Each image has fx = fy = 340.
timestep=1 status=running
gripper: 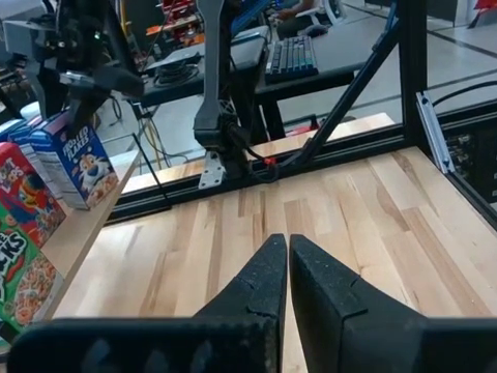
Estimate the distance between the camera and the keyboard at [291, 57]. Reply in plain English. Measured from the camera, the keyboard at [291, 57] is 1.103 metres away.
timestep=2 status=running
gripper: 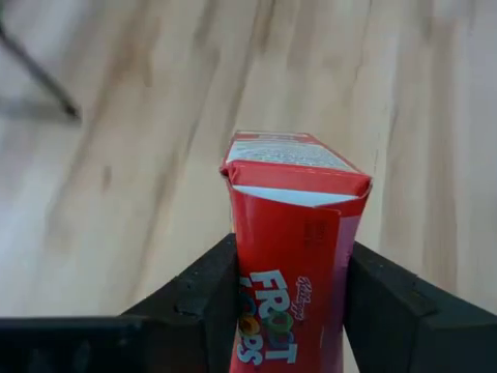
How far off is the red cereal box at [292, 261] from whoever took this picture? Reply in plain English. The red cereal box at [292, 261] is at a depth of 0.081 metres.
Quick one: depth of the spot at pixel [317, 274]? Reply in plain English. In this image, the depth of the spot at pixel [317, 274] is roughly 0.082 metres.
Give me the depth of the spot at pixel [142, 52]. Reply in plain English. The distance between the lens and the spot at pixel [142, 52] is 0.440 metres.
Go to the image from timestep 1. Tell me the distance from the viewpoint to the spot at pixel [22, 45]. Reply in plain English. The distance from the camera to the spot at pixel [22, 45] comes out to 0.387 metres.
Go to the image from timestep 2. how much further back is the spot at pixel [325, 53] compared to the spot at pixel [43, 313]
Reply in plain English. Taking the spot at pixel [43, 313] as the reference, the spot at pixel [325, 53] is farther away by 0.093 metres.
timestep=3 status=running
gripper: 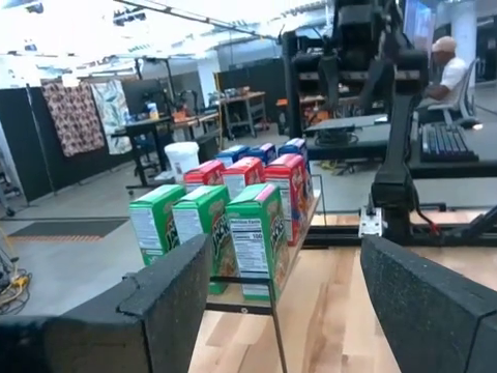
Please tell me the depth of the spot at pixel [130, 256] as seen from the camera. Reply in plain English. The distance from the camera to the spot at pixel [130, 256] is 2.867 metres.
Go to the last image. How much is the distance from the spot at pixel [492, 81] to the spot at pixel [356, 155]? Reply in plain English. A straight line from the spot at pixel [492, 81] to the spot at pixel [356, 155] would be 6.042 metres long.
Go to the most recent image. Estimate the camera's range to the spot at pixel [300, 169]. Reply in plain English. From the lens, the spot at pixel [300, 169] is about 0.512 metres away.
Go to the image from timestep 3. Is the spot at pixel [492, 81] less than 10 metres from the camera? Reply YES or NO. YES
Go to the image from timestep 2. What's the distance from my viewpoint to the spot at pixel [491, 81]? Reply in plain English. From where the picture was taken, the spot at pixel [491, 81] is about 0.400 metres away.
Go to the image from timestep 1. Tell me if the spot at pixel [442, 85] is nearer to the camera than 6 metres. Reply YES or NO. YES
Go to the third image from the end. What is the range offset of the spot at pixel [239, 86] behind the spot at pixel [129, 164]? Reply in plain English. The depth offset of the spot at pixel [239, 86] relative to the spot at pixel [129, 164] is 0.455 metres.
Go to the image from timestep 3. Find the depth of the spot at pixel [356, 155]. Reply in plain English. The estimated depth of the spot at pixel [356, 155] from the camera is 1.133 metres.
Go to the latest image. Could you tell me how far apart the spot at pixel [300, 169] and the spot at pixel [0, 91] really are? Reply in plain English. The straight-line distance between the spot at pixel [300, 169] and the spot at pixel [0, 91] is 5.492 metres.
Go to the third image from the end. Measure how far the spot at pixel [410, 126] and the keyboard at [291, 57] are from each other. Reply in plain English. A string stretched from the spot at pixel [410, 126] to the keyboard at [291, 57] would measure 0.593 metres.
